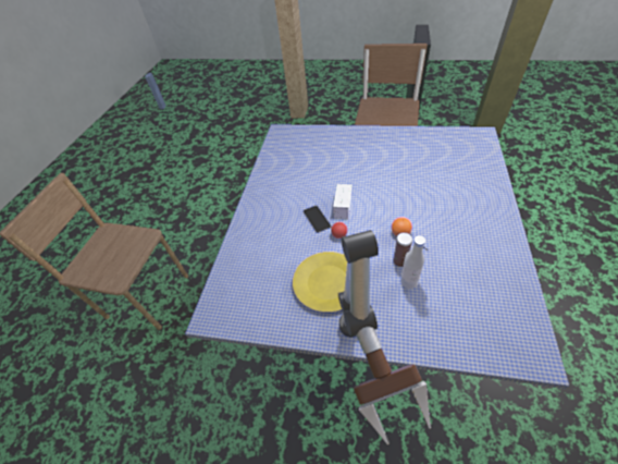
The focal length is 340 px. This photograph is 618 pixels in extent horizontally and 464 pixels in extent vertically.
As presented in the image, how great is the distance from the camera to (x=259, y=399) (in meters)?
1.758

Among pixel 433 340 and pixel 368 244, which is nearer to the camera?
pixel 368 244

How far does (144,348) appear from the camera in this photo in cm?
200.0

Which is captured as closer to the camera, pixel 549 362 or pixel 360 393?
pixel 360 393

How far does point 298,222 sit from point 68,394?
165.8cm

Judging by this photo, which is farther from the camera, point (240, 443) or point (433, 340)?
point (240, 443)

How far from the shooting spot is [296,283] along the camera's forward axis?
47.81 inches

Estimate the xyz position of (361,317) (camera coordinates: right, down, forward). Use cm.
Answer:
(11.7, 18.9, 75.3)

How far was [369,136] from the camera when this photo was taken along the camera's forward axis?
5.821 feet

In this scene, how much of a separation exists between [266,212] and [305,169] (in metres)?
0.322

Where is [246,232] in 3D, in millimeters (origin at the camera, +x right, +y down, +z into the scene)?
(-260, 3, 1418)

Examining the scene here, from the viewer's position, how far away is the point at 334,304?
1153 millimetres

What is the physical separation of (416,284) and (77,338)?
81.53 inches

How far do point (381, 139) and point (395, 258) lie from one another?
2.531 ft

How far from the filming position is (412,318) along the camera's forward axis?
43.63 inches

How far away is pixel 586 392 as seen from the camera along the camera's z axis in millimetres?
1652

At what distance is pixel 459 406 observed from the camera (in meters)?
1.658
